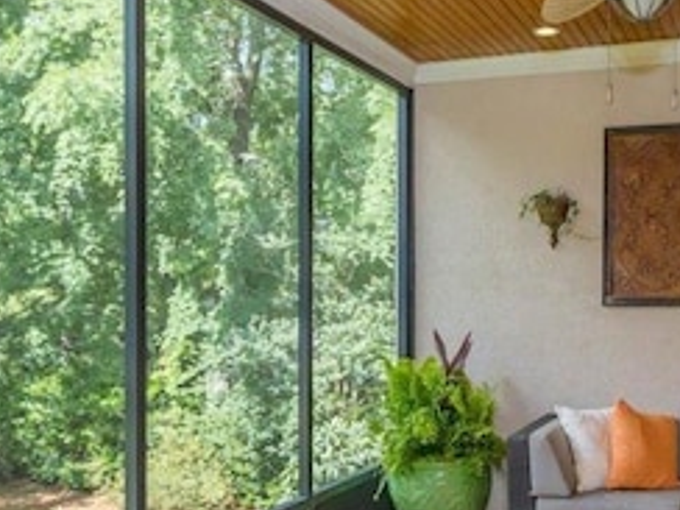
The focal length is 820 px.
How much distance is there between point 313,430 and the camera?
4.39m

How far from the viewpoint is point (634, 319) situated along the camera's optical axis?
4.70 meters

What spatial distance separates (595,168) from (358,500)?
2.45 meters

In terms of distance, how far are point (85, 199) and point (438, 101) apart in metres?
2.85

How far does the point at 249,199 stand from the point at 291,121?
1.78ft

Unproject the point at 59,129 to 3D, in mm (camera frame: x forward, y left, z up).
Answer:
(3124, 913, 415)

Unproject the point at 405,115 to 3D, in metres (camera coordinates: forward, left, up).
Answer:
(5.51, -0.47, 0.90)

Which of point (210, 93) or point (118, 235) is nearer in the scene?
point (118, 235)

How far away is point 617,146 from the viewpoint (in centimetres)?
481

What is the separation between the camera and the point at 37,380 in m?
2.97

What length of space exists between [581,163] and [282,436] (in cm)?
242

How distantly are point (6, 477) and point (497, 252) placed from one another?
3.17 meters

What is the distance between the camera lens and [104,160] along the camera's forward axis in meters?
3.23

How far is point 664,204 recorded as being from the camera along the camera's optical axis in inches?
183

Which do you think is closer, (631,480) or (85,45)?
(85,45)

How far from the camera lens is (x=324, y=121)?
4.64 metres

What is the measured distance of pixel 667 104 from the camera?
15.4 feet

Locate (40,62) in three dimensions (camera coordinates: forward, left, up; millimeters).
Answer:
(3084, 954, 628)

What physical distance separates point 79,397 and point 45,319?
0.30 meters

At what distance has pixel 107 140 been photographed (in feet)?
10.7

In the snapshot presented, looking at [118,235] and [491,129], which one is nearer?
[118,235]

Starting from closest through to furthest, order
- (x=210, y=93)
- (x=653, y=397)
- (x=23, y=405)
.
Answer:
(x=23, y=405) → (x=210, y=93) → (x=653, y=397)

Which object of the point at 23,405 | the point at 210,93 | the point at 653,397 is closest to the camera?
the point at 23,405
